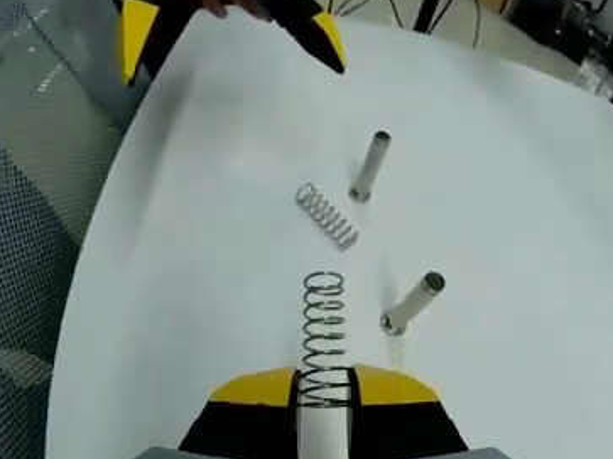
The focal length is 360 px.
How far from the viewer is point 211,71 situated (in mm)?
346

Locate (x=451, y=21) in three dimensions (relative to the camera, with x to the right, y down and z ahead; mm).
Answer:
(1544, -2205, 3113)

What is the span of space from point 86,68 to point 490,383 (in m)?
0.392

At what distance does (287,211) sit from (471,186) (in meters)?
0.174

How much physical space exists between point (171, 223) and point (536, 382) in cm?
27.4

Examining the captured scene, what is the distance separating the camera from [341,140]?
1.004ft

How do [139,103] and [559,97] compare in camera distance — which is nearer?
[139,103]

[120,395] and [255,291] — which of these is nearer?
[120,395]

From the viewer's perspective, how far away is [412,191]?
0.926 feet

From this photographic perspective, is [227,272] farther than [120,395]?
Yes

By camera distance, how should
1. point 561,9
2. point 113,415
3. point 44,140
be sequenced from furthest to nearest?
1. point 561,9
2. point 44,140
3. point 113,415

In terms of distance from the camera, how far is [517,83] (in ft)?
1.620

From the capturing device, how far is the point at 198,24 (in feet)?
1.380

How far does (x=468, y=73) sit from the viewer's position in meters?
0.463

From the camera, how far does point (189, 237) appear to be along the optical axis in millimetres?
223

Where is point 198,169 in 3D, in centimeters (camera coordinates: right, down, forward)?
(-8.1, -4.5, 25.9)

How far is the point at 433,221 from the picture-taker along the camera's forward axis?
26.6cm

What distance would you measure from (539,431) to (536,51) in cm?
479.5

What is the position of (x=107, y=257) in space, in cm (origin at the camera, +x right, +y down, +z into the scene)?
(-12.7, 1.9, 20.4)

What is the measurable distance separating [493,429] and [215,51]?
0.448 meters

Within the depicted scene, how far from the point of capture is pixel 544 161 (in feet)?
1.182

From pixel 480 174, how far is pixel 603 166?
11.87 inches

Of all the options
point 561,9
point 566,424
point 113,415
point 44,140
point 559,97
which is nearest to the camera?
point 113,415
